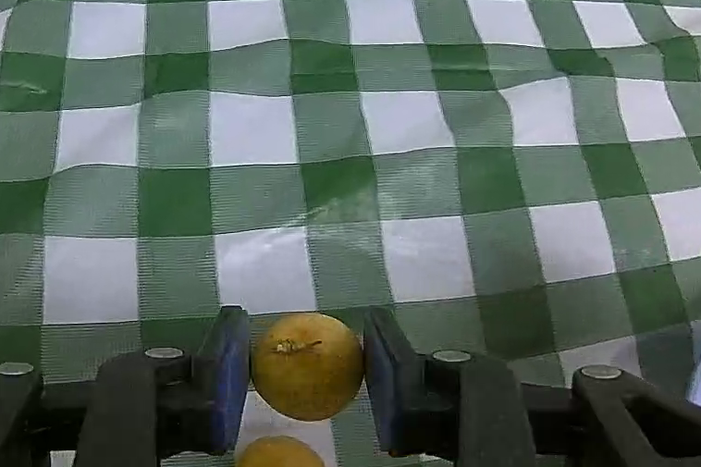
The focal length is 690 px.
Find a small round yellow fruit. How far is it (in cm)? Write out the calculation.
Pixel: (306, 360)
Edges: (307, 313), (307, 420)
Span in pixels = 420 - 313 = 107 px
Real span ≈ 2.3 cm
Distance = focal length * real span / span in pixels = 690 * 2.3 / 107 = 14.8 cm
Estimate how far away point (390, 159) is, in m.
0.270
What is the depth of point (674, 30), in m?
0.333
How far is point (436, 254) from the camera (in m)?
0.255
